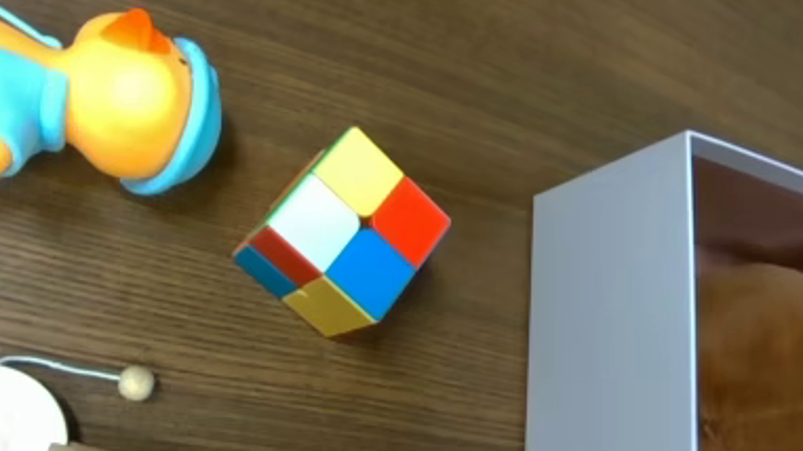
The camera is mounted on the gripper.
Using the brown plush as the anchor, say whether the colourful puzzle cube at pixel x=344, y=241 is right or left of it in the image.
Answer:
left
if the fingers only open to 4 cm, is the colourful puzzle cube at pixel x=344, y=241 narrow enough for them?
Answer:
nope
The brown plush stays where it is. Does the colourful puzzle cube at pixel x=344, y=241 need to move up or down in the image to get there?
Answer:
down
